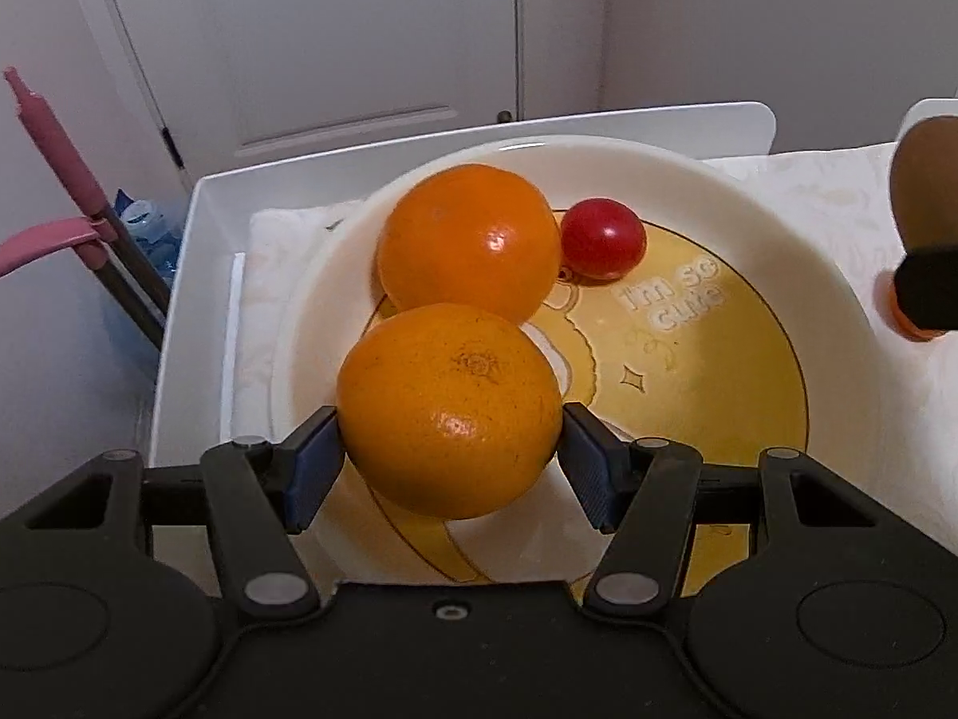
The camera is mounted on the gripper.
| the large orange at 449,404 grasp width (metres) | 0.052 |
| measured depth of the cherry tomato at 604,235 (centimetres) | 21.1 |
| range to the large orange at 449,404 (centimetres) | 12.6 |
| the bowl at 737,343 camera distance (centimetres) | 20.3 |
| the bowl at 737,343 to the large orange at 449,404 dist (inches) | 5.2 |
